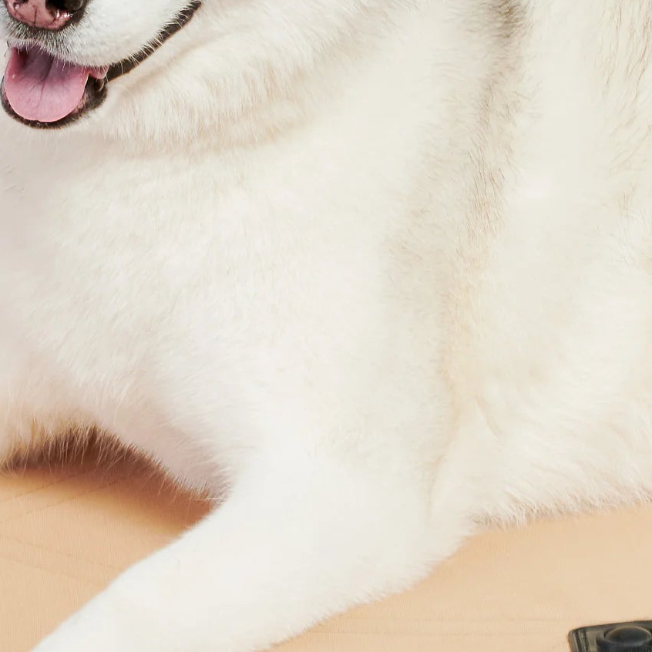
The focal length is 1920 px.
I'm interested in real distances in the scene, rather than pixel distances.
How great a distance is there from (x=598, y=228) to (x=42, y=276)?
498 mm

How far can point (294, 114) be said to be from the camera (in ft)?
5.16

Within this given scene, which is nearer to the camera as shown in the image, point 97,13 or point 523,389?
point 97,13

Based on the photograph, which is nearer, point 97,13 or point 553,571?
point 97,13

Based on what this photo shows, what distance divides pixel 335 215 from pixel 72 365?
27 centimetres

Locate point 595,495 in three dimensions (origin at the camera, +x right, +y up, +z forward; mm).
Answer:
(244, -152, 1786)

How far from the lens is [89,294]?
1617mm

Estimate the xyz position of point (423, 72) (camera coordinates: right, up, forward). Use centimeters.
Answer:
(8, 21, 162)

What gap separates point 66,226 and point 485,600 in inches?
18.3

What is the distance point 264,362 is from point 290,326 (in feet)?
0.12

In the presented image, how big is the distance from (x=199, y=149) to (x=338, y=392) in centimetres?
23

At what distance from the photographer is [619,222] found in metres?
1.74

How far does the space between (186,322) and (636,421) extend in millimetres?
447

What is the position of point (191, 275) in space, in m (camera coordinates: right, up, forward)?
(-0.11, 0.04, 1.58)

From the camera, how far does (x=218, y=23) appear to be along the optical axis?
58.9 inches

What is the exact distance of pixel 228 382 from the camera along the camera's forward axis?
5.19 feet

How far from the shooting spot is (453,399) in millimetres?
1687

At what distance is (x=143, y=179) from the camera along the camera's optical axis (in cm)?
158

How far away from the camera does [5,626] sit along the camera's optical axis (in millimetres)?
1571

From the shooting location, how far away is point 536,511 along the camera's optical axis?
178 cm
